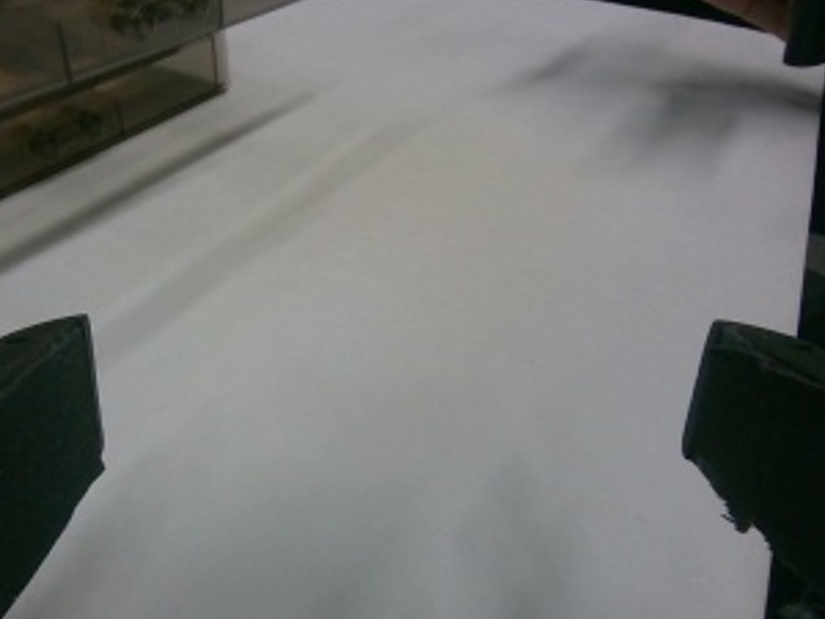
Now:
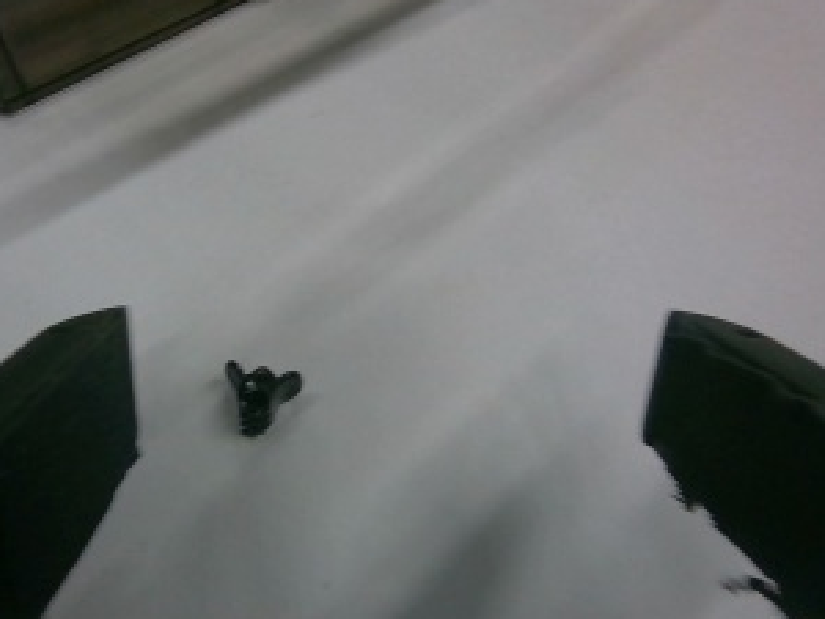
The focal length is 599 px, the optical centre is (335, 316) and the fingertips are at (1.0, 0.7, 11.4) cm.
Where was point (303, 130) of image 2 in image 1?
[58, 274]
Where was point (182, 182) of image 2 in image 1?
out of view
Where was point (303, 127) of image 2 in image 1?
[58, 272]
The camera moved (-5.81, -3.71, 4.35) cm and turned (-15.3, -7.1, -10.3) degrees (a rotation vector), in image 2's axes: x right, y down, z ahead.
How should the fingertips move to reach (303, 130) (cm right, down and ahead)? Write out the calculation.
Same point in image 1: (58, 274)
Lens distortion: small
Corrected for the turn = (58, 274) rotated by (15.3, 7.1, 10.3) degrees = (155, 68)
Shift in x = 155 - 303 = -148 px
Pixels from centre = 155 - 335 = -180 px
Depth = (focal length · move right - pixels from centre · move ahead) / shift = (599 · (-5.81) - (-180) · 4.35) / (-148) = (-3480.19 - (-783)) / (-148) = -2697.19 / (-148) = 18.2 cm
Right of the camera = (x - centre x) · depth / focal length = (303 - 335) · 18.2 / 599 = -1.0 cm
Down from the camera = (y - centre y) · depth / focal length = (130 - 316) · 18.2 / 599 = -5.7 cm
From the fingertips = (right, down, depth) - fingertips = (-1.0, -5.7, 18.2) - (1.0, 0.7, 11.4) = (-2.0, -6.4, 6.8) cm
Would the fingertips close on that exact spot? no
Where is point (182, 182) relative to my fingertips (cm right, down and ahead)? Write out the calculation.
Same point in image 1: out of view, so can't triangulate
Depth by eye ≈ 16.6 cm
Right of the camera = (x - centre x) · depth / focal length = (182 - 335) · 16.6 / 599 = -4.2 cm
Down from the camera = (y - centre y) · depth / focal length = (182 - 316) · 16.6 / 599 = -3.7 cm
From the fingertips = (right, down, depth) - fingertips = (-4.2, -3.7, 16.6) - (1.0, 0.7, 11.4) = (-5.2, -4.4, 5.2) cm
Would the fingertips close on that exact spot? no
